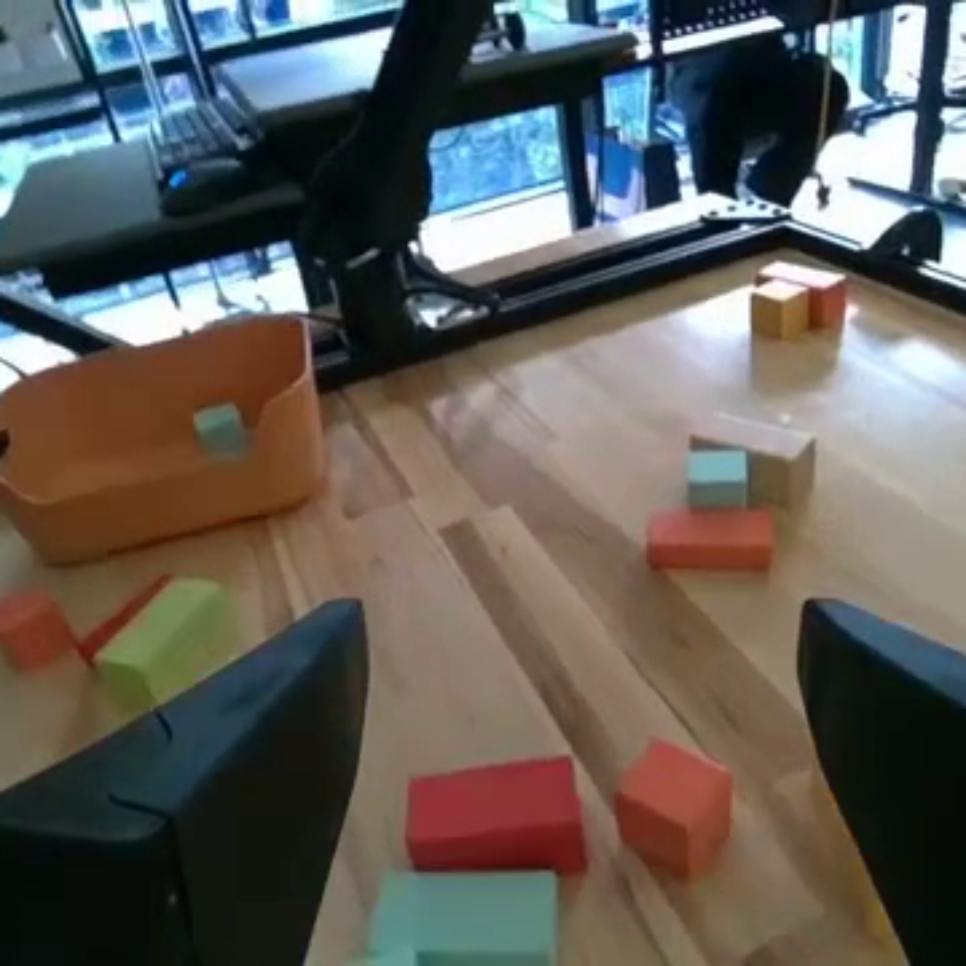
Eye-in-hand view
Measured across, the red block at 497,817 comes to 3.3cm.
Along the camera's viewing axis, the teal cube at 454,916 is 28.1cm out.
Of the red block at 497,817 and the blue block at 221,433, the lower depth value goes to the red block.
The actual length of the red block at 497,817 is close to 5.9cm.
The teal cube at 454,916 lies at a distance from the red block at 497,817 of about 3.4cm.
